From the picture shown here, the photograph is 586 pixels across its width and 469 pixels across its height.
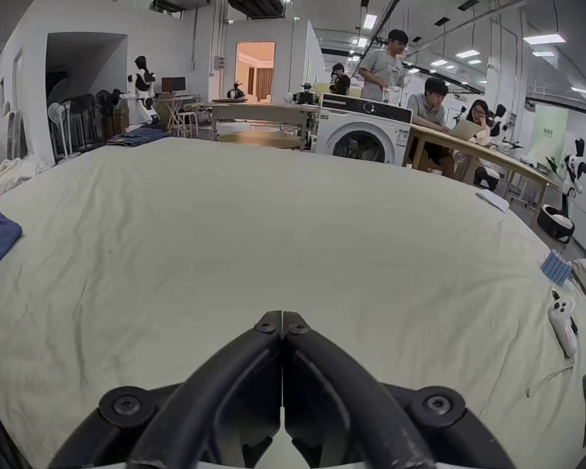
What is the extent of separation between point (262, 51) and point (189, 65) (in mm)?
2118

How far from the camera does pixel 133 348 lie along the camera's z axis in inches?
6.95

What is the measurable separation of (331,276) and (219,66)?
266.96 inches

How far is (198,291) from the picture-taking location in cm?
25.9

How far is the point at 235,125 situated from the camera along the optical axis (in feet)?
11.05

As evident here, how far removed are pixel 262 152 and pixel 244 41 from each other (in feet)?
20.63

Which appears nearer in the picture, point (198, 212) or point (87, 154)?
point (198, 212)

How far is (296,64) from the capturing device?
481.7 centimetres

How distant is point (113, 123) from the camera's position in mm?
3174

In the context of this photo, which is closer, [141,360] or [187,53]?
[141,360]

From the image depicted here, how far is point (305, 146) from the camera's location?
1.61m

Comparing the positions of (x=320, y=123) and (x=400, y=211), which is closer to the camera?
(x=400, y=211)

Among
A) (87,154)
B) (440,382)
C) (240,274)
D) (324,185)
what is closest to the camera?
(440,382)

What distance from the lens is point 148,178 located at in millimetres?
525

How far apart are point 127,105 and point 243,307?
17.624 ft

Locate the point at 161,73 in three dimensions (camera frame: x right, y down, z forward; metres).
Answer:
(-3.125, -3.786, 3.776)

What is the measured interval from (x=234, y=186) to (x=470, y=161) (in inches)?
92.04

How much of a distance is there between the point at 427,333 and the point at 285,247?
0.24 meters

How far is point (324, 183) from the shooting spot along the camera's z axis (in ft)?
2.00

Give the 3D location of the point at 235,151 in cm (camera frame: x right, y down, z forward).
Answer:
(-23.3, -33.5, 84.4)

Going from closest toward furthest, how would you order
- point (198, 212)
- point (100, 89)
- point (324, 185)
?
point (198, 212) → point (324, 185) → point (100, 89)

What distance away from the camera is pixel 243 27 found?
4301 millimetres

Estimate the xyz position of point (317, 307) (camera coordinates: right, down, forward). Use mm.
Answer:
(30, 89, 264)
